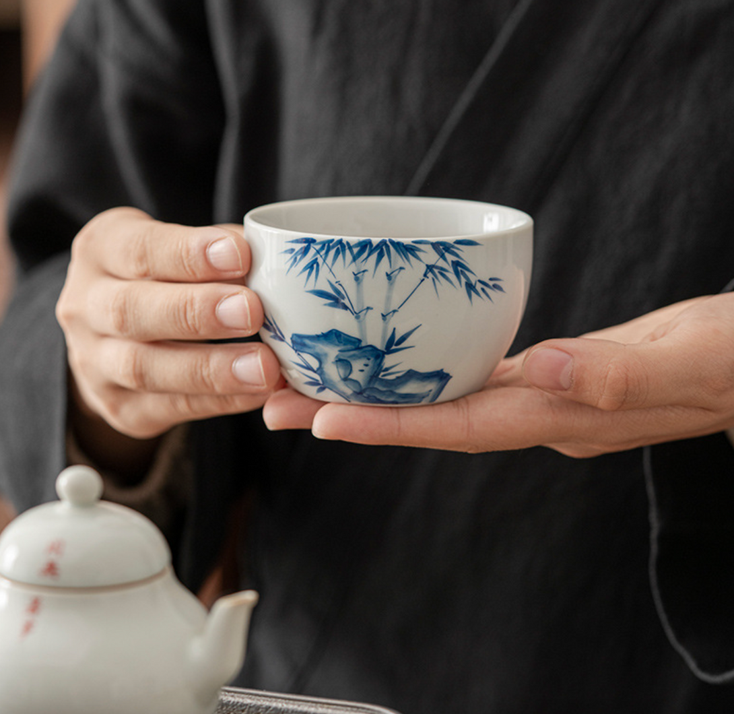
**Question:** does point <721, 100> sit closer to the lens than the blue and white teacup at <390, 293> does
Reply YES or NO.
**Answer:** NO

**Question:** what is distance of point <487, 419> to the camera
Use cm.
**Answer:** Maybe 36.3 cm.

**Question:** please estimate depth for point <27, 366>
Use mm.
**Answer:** The camera is 497 mm from point <27, 366>.

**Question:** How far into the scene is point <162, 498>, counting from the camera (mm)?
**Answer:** Depth: 497 mm.

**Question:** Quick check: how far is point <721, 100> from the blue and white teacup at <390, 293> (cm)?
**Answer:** Around 21.1 cm, point to point.

